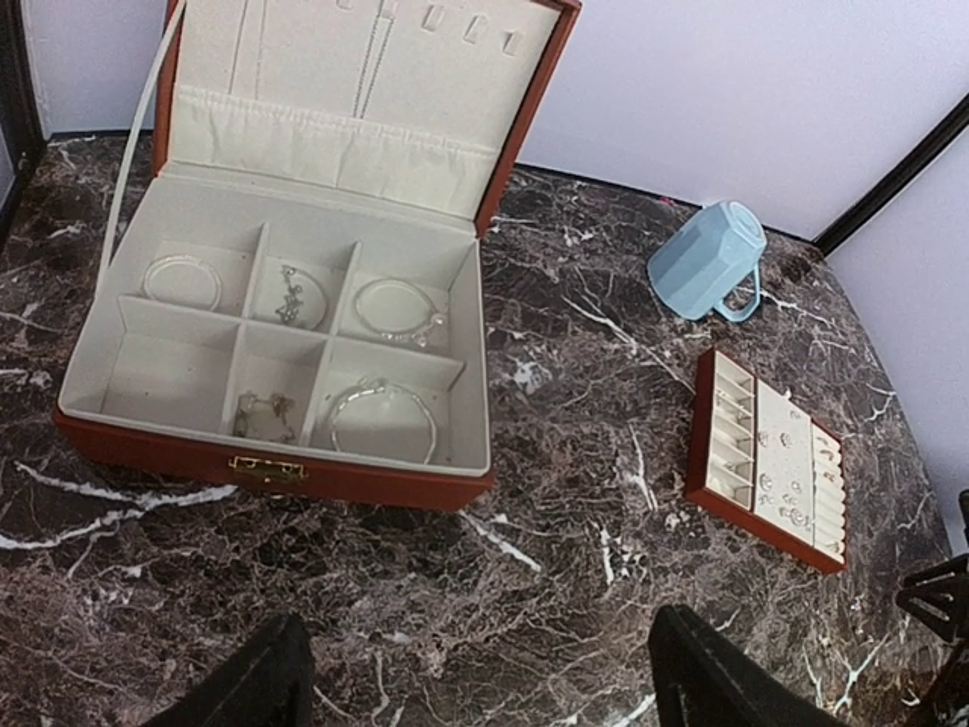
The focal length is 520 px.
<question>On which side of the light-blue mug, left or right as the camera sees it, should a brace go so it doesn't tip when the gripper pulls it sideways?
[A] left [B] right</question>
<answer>A</answer>
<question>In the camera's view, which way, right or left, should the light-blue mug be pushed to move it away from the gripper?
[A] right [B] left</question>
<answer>A</answer>
